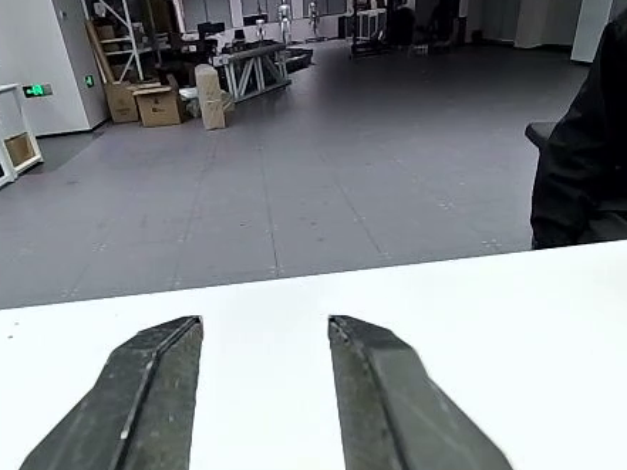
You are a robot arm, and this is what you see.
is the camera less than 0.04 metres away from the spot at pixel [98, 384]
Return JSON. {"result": false}
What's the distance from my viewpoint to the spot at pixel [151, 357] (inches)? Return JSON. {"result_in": 2.7}
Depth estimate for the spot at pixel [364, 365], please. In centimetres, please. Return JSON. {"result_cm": 7.0}
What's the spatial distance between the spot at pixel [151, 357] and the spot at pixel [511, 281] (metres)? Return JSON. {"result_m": 0.401}
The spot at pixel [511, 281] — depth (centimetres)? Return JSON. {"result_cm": 41.1}
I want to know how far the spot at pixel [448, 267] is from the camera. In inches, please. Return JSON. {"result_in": 17.2}
